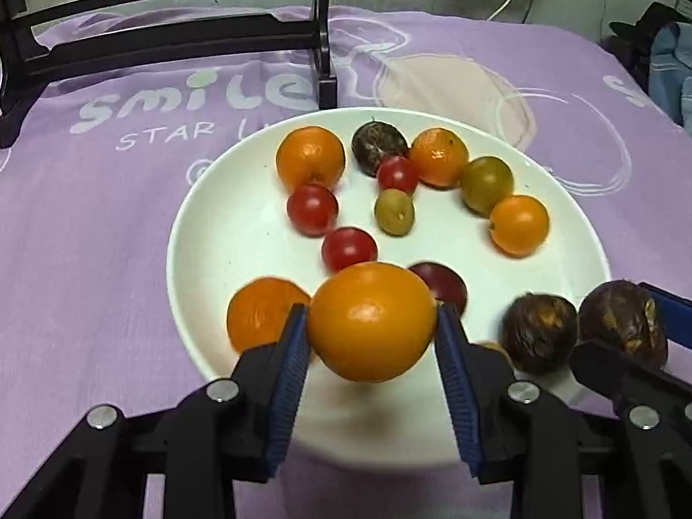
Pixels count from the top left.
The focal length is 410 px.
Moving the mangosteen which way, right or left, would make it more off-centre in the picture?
right
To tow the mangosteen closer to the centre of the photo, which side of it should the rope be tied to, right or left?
left
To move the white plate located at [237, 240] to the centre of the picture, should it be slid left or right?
right
